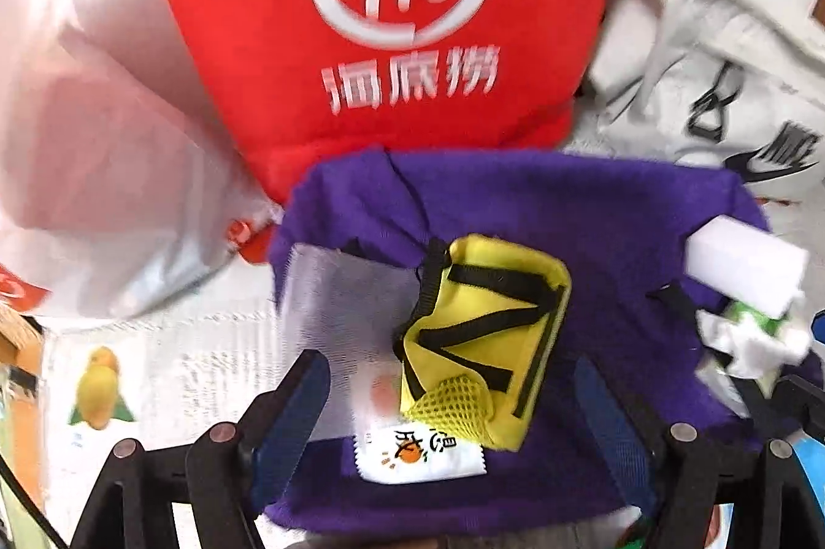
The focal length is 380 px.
Considering the location of the yellow pouch @ (474,345), what displacement along the camera's left/right, up/down and forward/back would the purple cloth @ (617,221) need to reach it? Report lengths in m.
left by 0.105 meters, down by 0.067 meters and back by 0.071 meters
Would the yellow pouch @ (474,345) be narrow enough for fingers opened to 0.04 meters?
no
